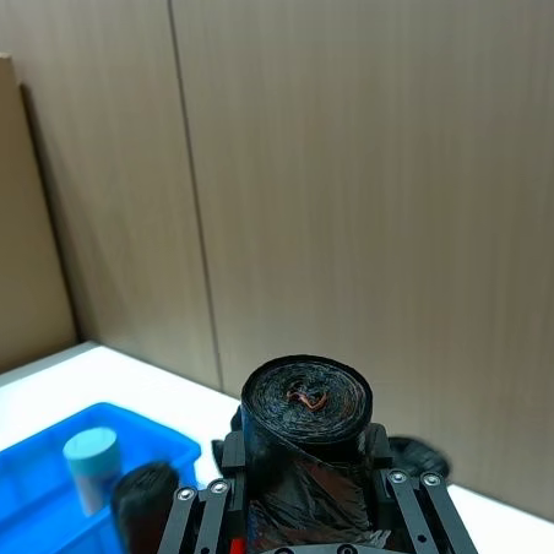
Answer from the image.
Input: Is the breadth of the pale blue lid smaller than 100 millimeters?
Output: yep
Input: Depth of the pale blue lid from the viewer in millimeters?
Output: Somewhere near 453 millimeters.
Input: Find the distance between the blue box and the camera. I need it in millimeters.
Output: I'd estimate 481 millimeters.
